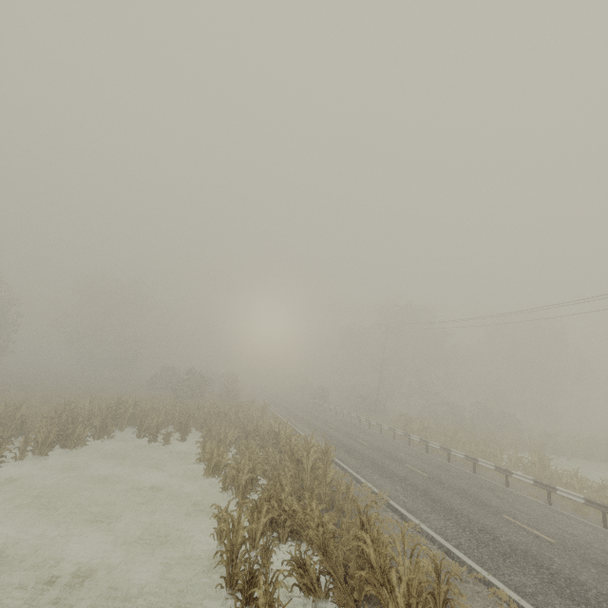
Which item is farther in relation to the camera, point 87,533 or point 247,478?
point 247,478

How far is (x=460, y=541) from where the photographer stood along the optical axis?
9.05 m

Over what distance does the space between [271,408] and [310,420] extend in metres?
8.14

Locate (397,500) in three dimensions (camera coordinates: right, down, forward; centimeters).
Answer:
(362, 759, 1177)

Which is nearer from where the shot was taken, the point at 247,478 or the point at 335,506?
the point at 335,506

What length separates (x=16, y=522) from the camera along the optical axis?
9.38 meters

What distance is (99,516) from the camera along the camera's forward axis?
1024 cm

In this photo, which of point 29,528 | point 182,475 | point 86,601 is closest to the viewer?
point 86,601

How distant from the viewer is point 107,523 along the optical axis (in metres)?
9.84

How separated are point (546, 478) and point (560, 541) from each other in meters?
9.76

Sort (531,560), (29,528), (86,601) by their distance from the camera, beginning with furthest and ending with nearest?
(29,528) > (531,560) > (86,601)

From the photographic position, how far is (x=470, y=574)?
758 cm

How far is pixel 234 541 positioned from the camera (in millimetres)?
7742

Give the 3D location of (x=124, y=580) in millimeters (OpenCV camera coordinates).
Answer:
(-4395, 6796, 7461)

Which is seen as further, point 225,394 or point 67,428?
point 225,394

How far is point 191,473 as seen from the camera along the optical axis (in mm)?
14977

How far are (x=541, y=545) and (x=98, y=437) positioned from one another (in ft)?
66.0
